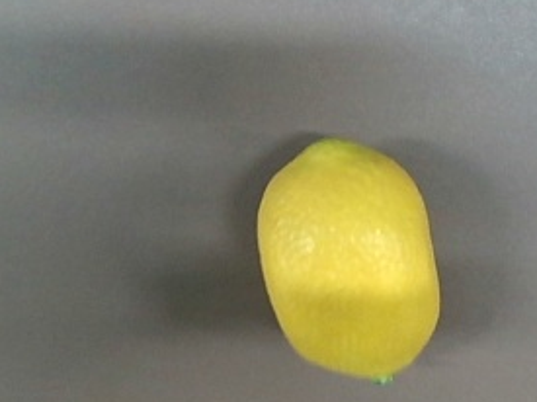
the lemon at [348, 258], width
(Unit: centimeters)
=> The lemon at [348, 258] measures 6.0 centimetres across.
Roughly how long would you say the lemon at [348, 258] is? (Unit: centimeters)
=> Along its longest axis, the lemon at [348, 258] measures 8.4 centimetres.
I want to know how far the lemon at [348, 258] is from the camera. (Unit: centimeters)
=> The lemon at [348, 258] sits 24.5 centimetres from the camera.
